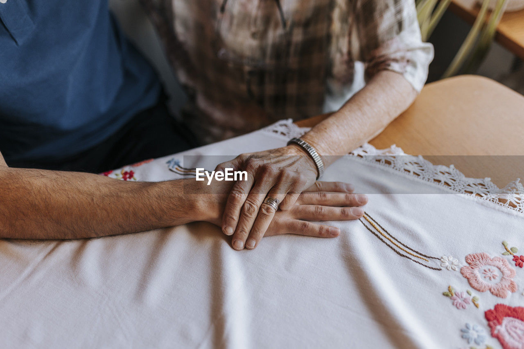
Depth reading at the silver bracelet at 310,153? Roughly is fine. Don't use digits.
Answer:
Fifty-four centimetres.
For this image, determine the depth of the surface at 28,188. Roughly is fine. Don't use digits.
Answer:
Forty-nine centimetres.
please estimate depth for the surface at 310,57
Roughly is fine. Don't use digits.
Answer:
Seventy centimetres.
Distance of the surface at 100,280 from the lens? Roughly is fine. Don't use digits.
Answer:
Forty-four centimetres.
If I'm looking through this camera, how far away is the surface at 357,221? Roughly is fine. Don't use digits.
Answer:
Forty-nine centimetres.
